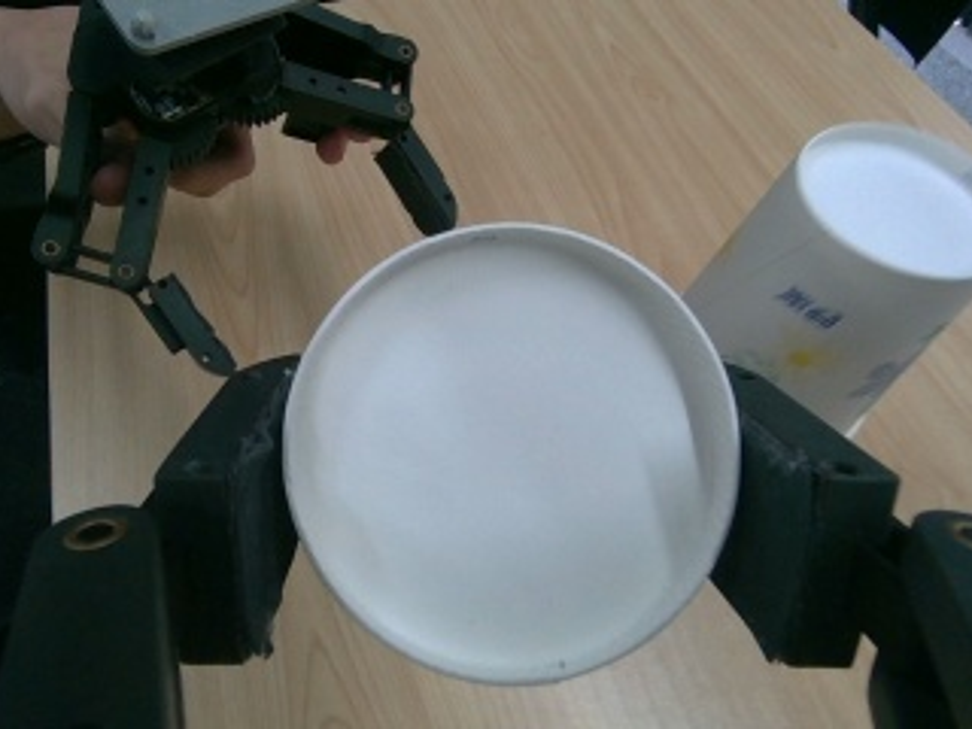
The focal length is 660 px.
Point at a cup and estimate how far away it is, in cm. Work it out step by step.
Position in the image: (879, 235)
Endpoints: (774, 185), (934, 334)
Apparent size = sqrt((934 - 774)**2 + (334 - 185)**2) = 219 px
True size ~ 5.5 cm
Distance from the camera = focal length * true size / apparent size = 660 * 5.5 / 219 = 16.6 cm
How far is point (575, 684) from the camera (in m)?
0.263
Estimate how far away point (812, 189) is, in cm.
16.0
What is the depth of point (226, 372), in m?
0.218
